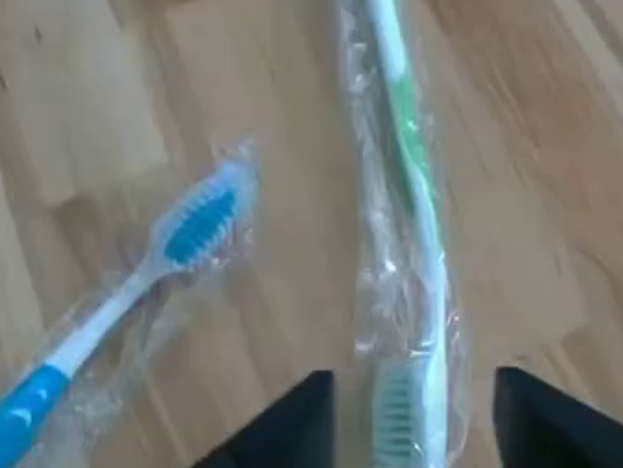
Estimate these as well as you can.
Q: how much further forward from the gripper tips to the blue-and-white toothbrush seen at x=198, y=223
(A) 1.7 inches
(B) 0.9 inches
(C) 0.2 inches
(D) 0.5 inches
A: A
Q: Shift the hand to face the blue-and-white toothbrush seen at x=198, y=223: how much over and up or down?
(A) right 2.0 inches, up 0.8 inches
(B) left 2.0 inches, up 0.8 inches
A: B
